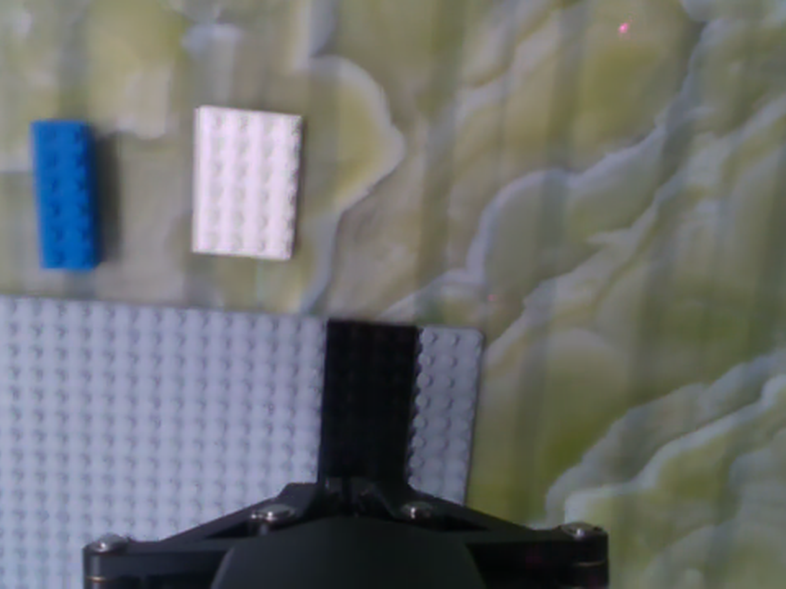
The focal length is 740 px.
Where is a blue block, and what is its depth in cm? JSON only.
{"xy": [63, 138], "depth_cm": 23.1}
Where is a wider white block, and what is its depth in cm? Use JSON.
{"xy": [248, 139], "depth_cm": 24.1}
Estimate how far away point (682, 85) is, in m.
0.245
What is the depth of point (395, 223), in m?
0.252
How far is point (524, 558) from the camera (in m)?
0.116
